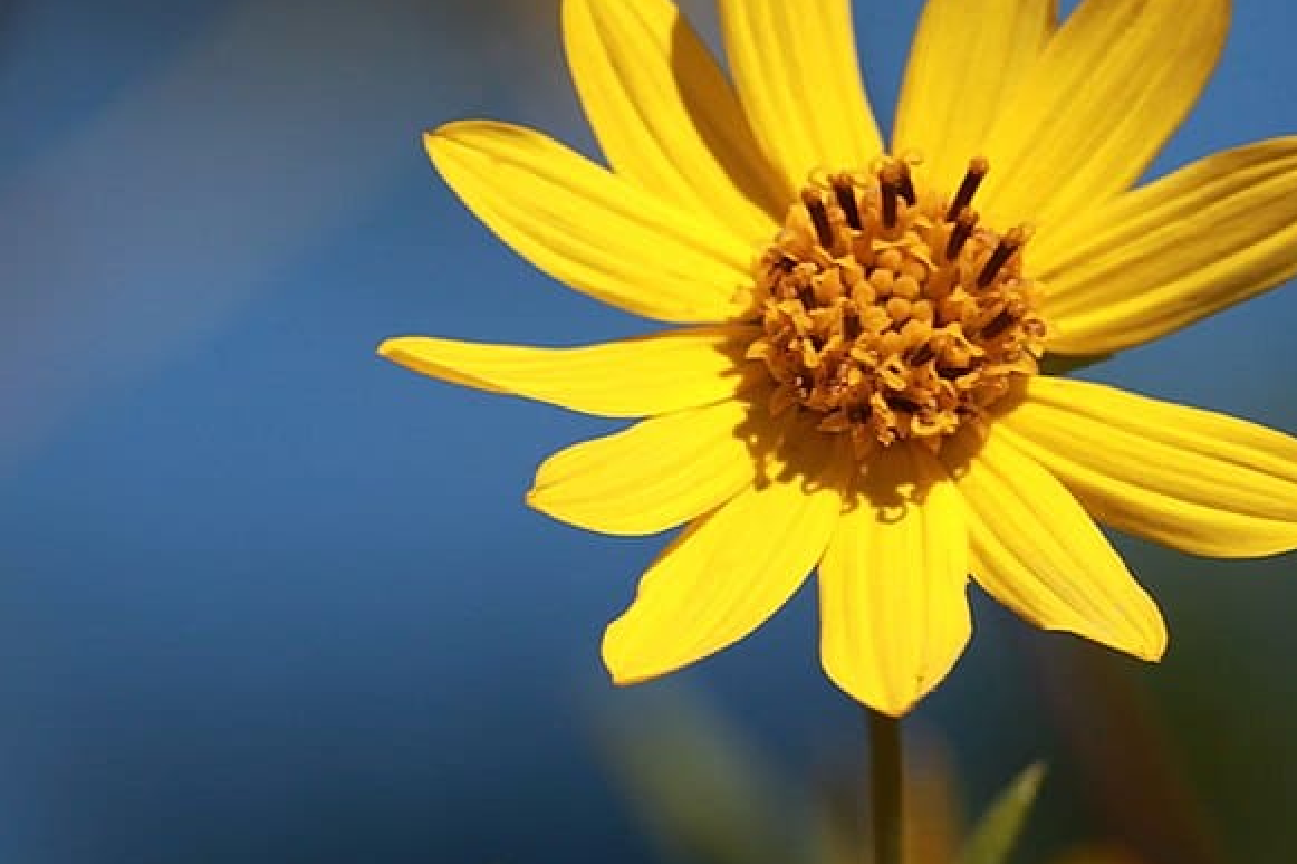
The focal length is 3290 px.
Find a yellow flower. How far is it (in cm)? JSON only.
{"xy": [898, 293], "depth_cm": 18.3}
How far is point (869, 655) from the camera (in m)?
0.156
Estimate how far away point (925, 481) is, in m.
0.173
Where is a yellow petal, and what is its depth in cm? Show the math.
Pixel: (590, 367)
Edge pixels: (380, 353), (742, 371)
Apparent size = √((742 - 380)² + (371 - 353)²) = 362 px
Actual size ≈ 1.9 cm
Depth = focal length · actual size / apparent size = 3290 · 1.9 / 362 = 17.3 cm
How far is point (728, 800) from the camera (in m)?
0.211
